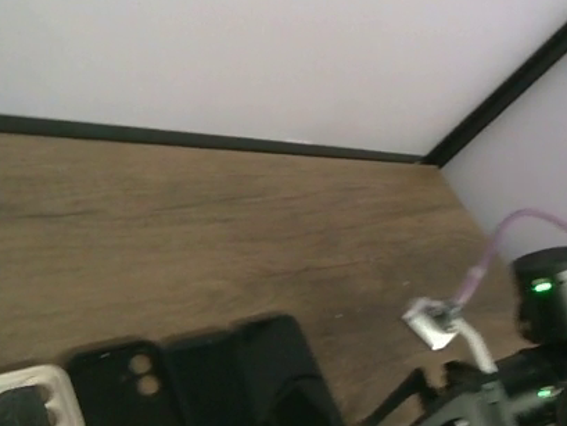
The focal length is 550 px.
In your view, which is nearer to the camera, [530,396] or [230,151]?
[530,396]

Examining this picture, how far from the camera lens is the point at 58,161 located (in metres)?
0.50

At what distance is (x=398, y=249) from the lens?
716 mm

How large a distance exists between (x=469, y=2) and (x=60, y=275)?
0.57 metres

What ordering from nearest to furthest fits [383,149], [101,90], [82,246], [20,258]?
[20,258] < [82,246] < [101,90] < [383,149]

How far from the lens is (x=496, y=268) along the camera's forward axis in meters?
0.84

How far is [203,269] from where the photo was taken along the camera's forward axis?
510 millimetres

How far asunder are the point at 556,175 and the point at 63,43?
733 mm

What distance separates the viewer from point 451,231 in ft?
2.72

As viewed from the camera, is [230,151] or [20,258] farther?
[230,151]

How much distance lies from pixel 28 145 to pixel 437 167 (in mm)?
677

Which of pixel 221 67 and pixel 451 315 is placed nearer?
pixel 451 315

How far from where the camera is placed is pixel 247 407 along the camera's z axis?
0.44 meters

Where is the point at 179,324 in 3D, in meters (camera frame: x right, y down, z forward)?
(-0.087, 0.093, 0.458)

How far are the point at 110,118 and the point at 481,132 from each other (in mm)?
645

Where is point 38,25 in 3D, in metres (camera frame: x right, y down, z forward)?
(-0.205, -0.156, 0.458)

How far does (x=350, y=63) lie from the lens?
0.68 metres

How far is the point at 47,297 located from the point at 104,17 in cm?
24.5

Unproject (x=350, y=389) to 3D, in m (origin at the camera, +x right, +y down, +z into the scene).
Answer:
(0.064, 0.169, 0.517)

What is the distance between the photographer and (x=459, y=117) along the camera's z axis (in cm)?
92.4

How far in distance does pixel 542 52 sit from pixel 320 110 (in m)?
0.39

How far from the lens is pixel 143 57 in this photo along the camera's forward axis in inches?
20.95

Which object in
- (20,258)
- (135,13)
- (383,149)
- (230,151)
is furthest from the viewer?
(383,149)
